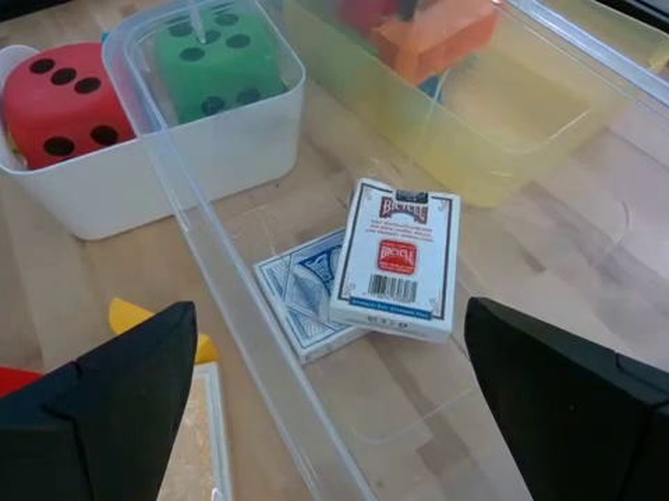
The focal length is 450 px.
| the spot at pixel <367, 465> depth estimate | 23.9 centimetres |
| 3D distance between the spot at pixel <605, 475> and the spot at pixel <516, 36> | 41.4 centimetres |
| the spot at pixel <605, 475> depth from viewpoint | 7.0 centimetres |
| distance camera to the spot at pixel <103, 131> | 27.6 centimetres |
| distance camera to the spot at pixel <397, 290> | 25.1 centimetres |
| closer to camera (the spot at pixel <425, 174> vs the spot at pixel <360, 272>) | the spot at pixel <360, 272> |
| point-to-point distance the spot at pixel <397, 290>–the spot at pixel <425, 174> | 13.5 centimetres |
